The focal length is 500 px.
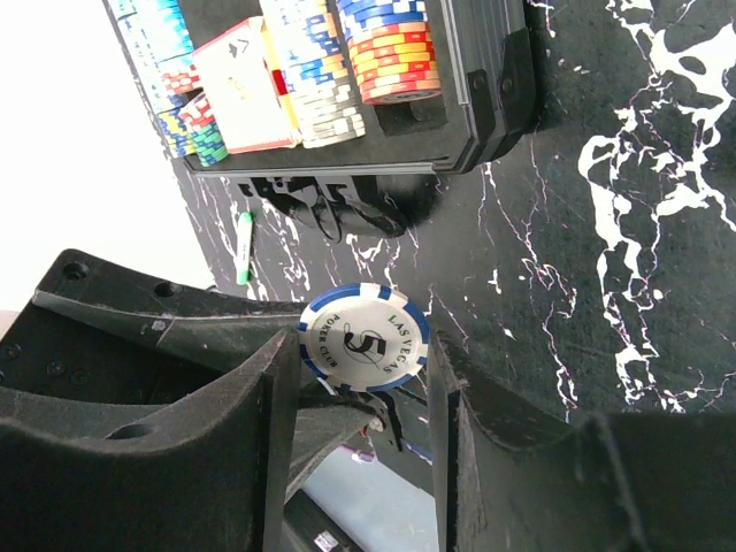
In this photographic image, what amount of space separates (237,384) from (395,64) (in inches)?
5.52

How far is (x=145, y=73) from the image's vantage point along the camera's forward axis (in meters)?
0.379

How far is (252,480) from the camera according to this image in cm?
8.6

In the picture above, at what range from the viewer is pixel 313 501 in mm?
668

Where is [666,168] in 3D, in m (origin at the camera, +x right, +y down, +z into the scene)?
(0.116, -0.042, 0.188)

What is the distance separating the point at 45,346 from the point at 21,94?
0.537 metres

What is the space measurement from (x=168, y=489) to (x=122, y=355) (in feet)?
0.485

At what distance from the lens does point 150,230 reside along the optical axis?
687 mm

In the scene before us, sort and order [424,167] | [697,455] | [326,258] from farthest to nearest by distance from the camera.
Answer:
[326,258], [424,167], [697,455]

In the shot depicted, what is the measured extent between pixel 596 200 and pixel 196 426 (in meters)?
0.198

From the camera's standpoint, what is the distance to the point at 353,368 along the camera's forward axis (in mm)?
153

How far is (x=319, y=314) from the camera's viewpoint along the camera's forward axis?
14.5 centimetres

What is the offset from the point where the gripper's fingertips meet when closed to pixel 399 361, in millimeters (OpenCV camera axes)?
(11, 7, 1)

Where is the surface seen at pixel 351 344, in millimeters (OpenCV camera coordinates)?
(-5, 20, 149)

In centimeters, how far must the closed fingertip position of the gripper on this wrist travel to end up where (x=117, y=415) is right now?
7.8

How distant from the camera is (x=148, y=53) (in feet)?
1.204

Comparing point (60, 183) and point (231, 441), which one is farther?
point (60, 183)

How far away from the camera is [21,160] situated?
58.7 centimetres

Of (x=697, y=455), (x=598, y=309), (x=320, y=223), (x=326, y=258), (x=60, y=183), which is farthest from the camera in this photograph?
(x=60, y=183)

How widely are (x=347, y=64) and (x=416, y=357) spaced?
144 millimetres

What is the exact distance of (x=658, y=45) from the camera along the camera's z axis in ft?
0.567

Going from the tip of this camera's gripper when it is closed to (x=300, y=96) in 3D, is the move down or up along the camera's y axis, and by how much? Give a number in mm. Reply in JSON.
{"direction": "up", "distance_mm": 102}

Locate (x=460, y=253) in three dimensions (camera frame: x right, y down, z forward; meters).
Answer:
(0.056, -0.013, 0.300)

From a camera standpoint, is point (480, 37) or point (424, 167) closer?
point (480, 37)

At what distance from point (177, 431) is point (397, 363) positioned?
8.6 centimetres

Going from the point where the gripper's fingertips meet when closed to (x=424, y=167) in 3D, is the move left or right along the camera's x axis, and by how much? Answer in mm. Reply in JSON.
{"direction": "right", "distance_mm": 26}

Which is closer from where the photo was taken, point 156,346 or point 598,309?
point 156,346
